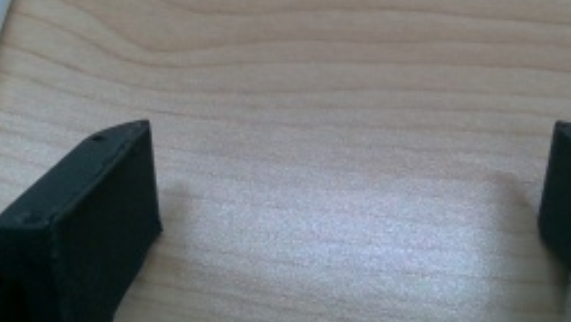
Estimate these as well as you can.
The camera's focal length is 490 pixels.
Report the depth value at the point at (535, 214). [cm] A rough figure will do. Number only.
11
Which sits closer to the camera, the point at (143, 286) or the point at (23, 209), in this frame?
point at (23, 209)
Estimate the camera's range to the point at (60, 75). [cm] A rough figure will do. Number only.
12
